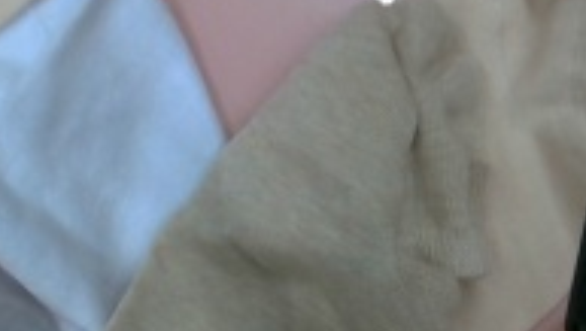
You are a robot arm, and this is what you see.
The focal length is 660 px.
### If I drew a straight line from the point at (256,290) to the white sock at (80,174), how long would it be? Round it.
5 centimeters

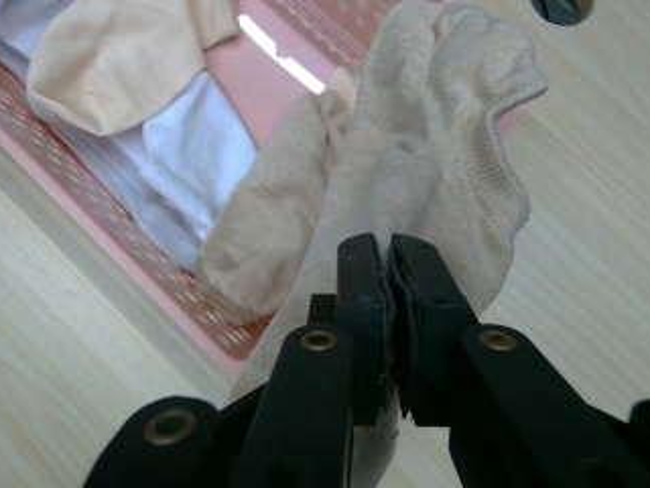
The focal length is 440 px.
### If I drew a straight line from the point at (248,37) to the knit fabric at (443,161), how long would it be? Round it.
22 centimeters

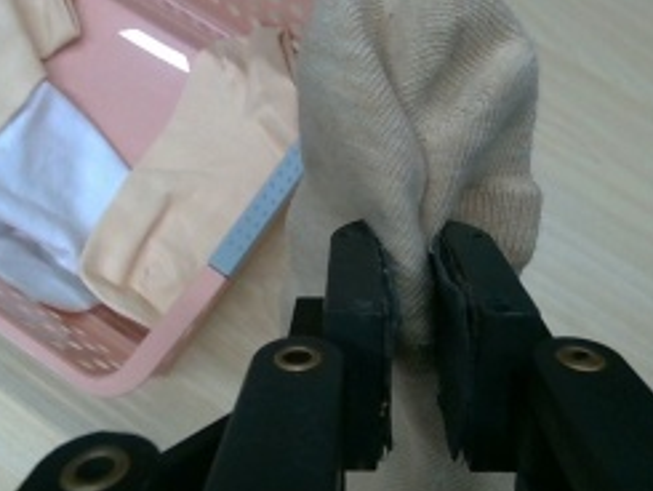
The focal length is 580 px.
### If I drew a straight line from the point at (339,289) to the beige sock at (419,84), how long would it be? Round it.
4 centimeters

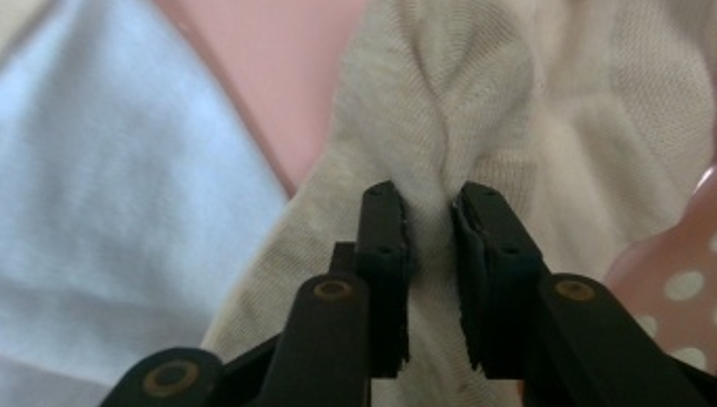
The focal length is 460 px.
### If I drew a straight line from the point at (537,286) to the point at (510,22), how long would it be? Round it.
6 centimeters

